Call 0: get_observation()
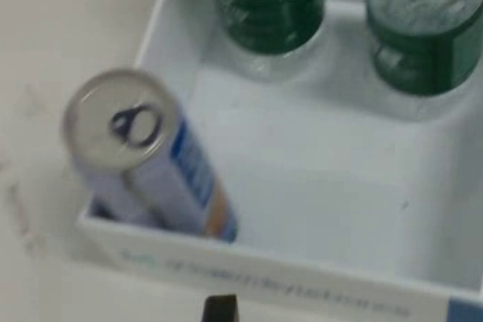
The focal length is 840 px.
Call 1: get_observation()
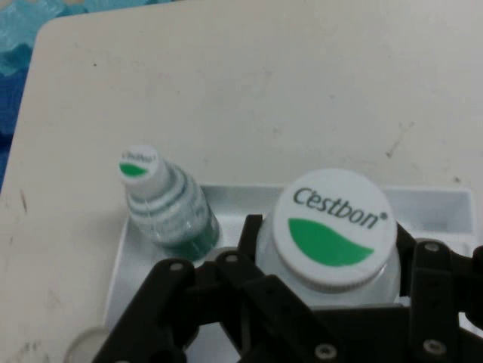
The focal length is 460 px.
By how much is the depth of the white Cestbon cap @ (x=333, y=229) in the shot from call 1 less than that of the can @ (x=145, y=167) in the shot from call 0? 8.1in
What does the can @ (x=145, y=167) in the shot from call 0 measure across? 2.1in
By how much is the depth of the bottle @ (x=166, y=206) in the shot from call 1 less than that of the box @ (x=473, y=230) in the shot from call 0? 4.7in
